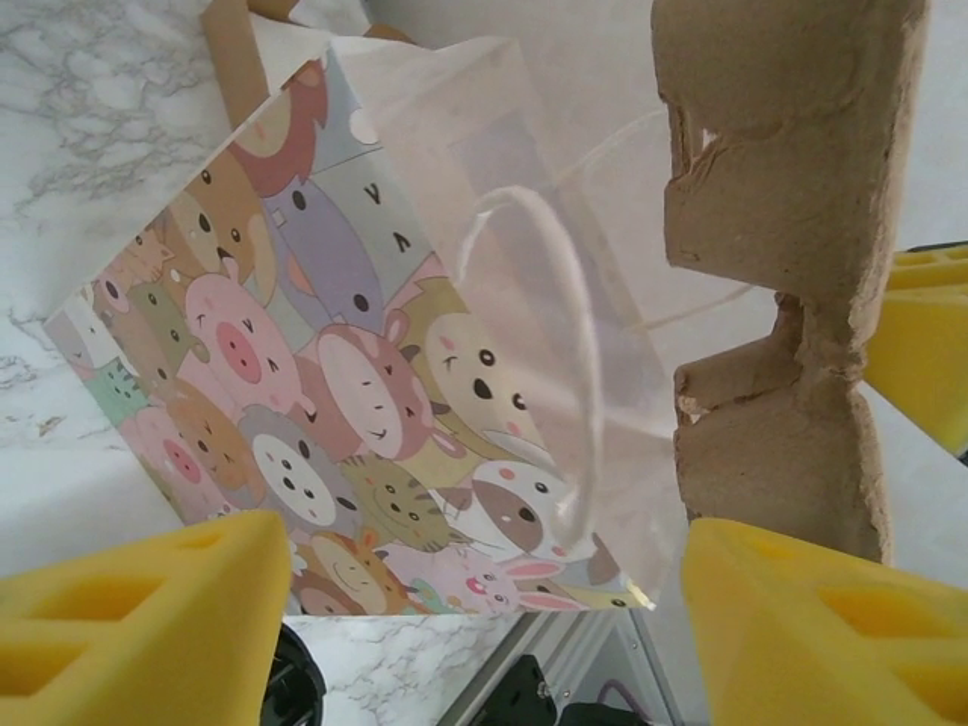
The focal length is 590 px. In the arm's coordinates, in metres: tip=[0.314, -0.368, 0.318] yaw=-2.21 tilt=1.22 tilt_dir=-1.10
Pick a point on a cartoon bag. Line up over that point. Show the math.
Cartoon bag: pixel (368, 336)
Going straight down, the gripper lands: left of the picture
Gap right in the picture ≈ 0.028 m
Gap up in the picture ≈ 0.078 m
Picture right, in the arm's axes = (cos(yaw), sin(yaw)) = (cos(-2.21), sin(-2.21)) = (-0.597, -0.803)
Picture up, in the arm's axes = (-sin(yaw), cos(yaw)) = (0.803, -0.597)
Move = gap right · picture right + gap up · picture up = 0.028 · (-0.597, -0.803) + 0.078 · (0.803, -0.597) = (0.046, -0.069) m
Goal = tip + move = (0.314, -0.368) + (0.046, -0.069) = (0.360, -0.437) m
Length of the move = √(0.046² + (-0.069)²) = 0.083 m
Already lined up (within 0.02 m)? 0.083 ≥ 0.02, so no
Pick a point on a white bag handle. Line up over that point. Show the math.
White bag handle: pixel (572, 521)
Going straight down, the gripper lands: left of the picture
Gap right in the picture ≈ 0.093 m
Gap up in the picture ≈ 0.027 m
Picture right, in the arm's axes = (cos(yaw), sin(yaw)) = (cos(-2.21), sin(-2.21)) = (-0.597, -0.803)
Picture up, in the arm's axes = (-sin(yaw), cos(yaw)) = (0.803, -0.597)
Move = gap right · picture right + gap up · picture up = 0.093 · (-0.597, -0.803) + 0.027 · (0.803, -0.597) = (-0.034, -0.091) m
Goal = tip + move = (0.314, -0.368) + (-0.034, -0.091) = (0.280, -0.459) m
Length of the move = √((-0.034)² + (-0.091)²) = 0.097 m
Already lined up (within 0.02 m)? 0.097 ≥ 0.02, so no
